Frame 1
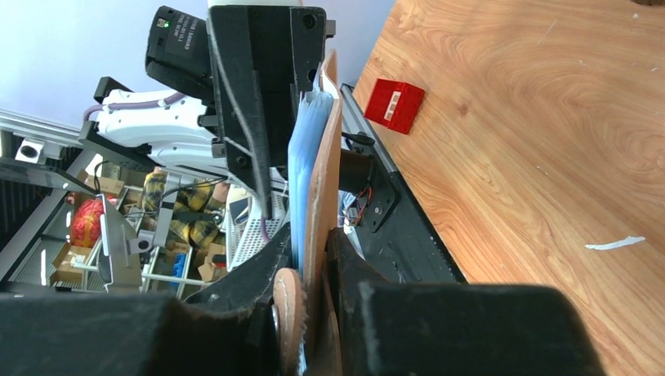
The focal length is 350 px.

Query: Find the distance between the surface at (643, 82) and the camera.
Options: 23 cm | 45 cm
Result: 23 cm
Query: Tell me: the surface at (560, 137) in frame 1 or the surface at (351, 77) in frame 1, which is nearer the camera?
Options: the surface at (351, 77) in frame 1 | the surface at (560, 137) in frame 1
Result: the surface at (560, 137) in frame 1
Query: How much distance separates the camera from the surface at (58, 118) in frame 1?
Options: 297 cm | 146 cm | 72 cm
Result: 72 cm
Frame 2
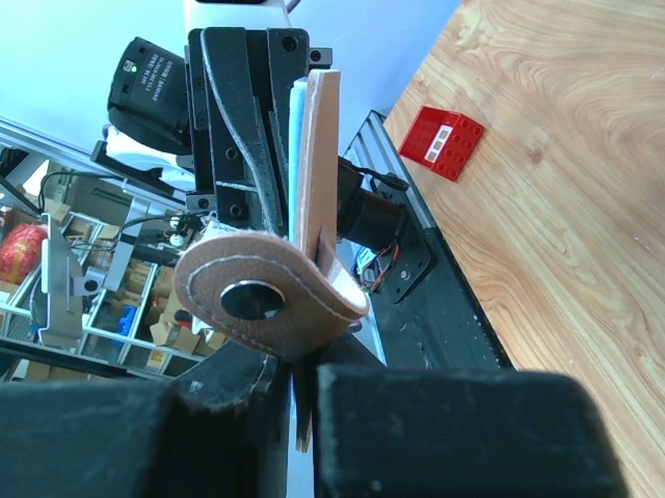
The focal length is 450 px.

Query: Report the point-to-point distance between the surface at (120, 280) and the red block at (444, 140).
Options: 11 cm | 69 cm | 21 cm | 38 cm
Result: 69 cm
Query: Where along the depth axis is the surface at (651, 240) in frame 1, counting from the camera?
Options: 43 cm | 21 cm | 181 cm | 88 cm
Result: 21 cm
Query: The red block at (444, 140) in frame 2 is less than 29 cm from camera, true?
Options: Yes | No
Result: No
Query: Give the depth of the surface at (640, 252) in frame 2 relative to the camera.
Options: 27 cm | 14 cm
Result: 27 cm
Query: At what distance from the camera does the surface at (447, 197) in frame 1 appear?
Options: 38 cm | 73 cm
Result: 38 cm
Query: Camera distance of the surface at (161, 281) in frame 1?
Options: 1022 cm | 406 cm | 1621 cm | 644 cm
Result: 406 cm
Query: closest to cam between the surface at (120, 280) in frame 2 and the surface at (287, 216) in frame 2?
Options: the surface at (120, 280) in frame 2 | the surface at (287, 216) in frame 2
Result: the surface at (287, 216) in frame 2
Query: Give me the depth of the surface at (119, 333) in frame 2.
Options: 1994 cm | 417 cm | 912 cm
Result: 417 cm
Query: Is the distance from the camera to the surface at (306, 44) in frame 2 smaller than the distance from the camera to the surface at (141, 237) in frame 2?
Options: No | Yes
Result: Yes
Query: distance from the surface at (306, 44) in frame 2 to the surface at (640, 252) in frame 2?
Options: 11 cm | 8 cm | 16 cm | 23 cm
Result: 23 cm
